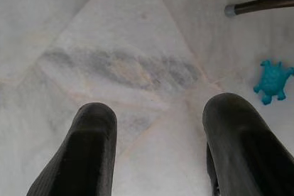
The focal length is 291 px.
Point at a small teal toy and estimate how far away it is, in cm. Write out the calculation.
Pixel: (273, 80)
Opposite edges: (263, 103), (281, 61)
Size in pixels = √((281 − 263)² + (103 − 61)²) = 46 px
Actual size ≈ 9.8 cm
Depth = focal length × actual size / size in pixels = 291 × 9.8 / 46 = 62.0 cm
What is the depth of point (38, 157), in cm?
74.7
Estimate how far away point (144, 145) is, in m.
0.691
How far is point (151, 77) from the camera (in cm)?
69.1
